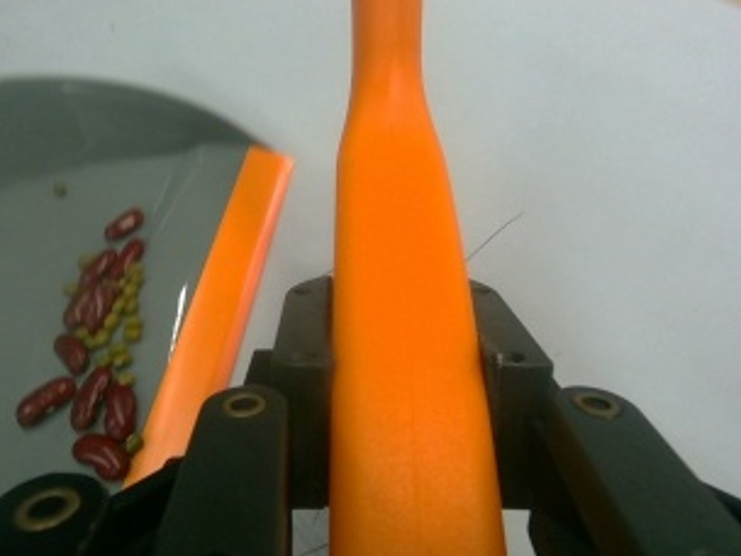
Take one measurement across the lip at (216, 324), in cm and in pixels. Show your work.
Actual size: about 1.8 cm
Endpoints: (186, 314), (241, 334)
Size in the image = sqrt((241 - 186)^2 + (334 - 314)^2) = 59 px
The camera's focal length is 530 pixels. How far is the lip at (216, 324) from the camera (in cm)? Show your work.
Depth = focal length * actual size / size in the image = 530 * 1.8 / 59 = 16.2 cm
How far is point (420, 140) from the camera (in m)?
0.113
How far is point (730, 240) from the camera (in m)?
0.176
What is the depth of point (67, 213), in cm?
18.8
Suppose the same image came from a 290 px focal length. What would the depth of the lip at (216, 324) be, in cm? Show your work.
Depth = focal length * actual size / size in the image = 290 * 1.8 / 59 = 8.8 cm
